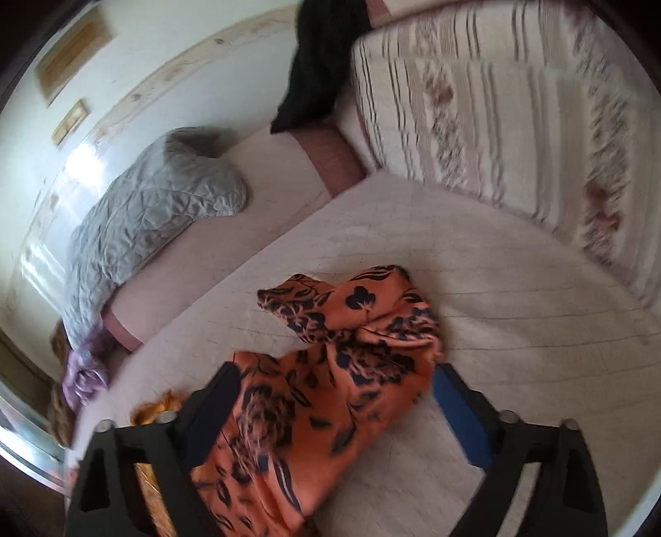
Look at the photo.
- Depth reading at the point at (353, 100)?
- 0.443 meters
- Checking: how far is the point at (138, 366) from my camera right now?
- 0.457 meters
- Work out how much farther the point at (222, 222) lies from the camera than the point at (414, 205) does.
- 0.074 meters
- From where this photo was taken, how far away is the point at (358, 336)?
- 0.238 meters
